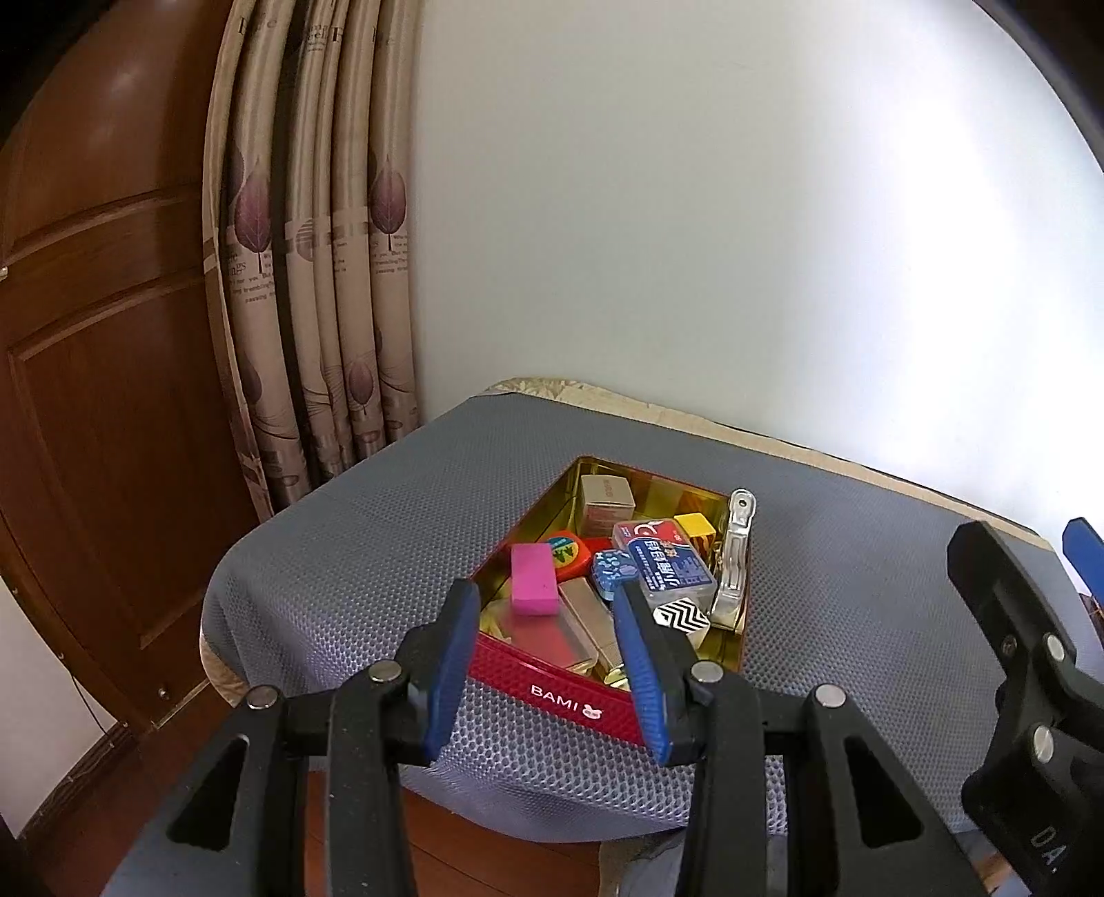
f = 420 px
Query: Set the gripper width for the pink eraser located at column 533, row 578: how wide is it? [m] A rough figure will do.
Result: 0.03m
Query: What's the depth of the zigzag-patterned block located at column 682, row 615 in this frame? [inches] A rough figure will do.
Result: 11in
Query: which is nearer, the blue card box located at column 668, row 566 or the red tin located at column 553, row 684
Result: the red tin
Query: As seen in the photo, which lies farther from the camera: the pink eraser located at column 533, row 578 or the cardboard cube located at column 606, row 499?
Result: the cardboard cube
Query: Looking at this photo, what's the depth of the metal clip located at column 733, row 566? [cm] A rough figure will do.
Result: 30cm
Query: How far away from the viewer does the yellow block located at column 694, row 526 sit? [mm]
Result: 364mm
